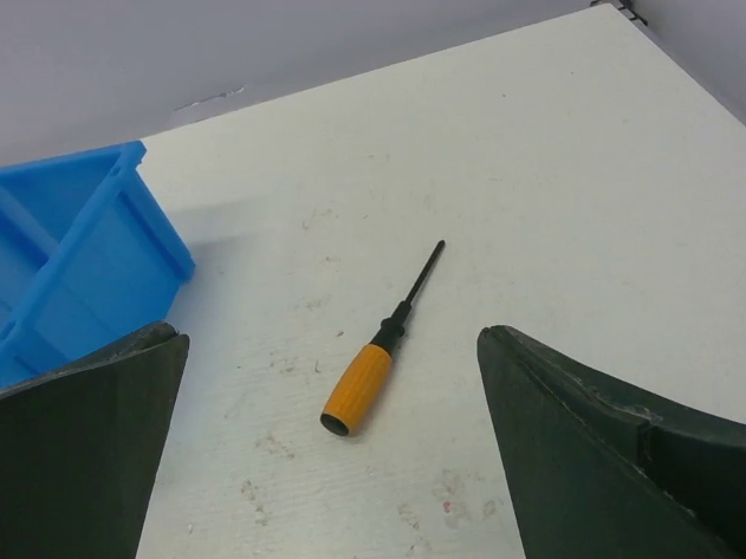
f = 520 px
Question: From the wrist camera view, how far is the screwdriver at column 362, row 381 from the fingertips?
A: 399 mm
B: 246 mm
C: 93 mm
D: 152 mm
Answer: D: 152 mm

